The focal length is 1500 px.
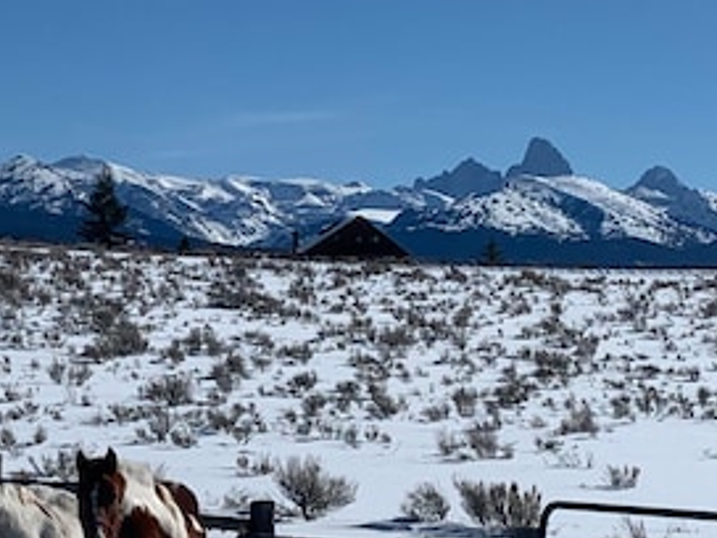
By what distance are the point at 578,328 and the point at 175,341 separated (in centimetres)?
1118

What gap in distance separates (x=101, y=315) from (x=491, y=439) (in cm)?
2167

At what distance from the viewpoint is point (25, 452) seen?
23301 millimetres

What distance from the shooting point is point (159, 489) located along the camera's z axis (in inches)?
387

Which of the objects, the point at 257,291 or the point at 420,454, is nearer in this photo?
the point at 420,454

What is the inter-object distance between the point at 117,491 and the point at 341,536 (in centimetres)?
760

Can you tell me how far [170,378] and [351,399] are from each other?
4404 mm

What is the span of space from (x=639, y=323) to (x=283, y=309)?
10.3m

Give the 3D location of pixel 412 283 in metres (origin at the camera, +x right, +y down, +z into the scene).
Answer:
(1.85, 0.52, 51.89)

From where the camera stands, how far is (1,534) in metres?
9.59

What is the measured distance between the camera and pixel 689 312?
4415 centimetres

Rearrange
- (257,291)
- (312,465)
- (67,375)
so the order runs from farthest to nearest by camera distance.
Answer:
1. (257,291)
2. (67,375)
3. (312,465)

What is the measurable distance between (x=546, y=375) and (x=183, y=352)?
9.27 meters

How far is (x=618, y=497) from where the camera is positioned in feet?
59.5

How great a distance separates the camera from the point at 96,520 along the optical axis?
28.5ft

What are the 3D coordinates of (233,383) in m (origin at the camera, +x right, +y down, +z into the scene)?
(-2.61, 2.39, 31.13)

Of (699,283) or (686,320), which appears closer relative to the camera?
(686,320)

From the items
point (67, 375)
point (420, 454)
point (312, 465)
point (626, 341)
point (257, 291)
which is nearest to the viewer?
point (312, 465)

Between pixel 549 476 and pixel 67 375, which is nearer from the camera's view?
pixel 549 476

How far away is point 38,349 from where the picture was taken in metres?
37.2

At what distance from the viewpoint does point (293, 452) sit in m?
23.2

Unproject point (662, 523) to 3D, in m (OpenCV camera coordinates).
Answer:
(3.47, 2.90, 17.00)

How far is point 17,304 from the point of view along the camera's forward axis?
44203 mm
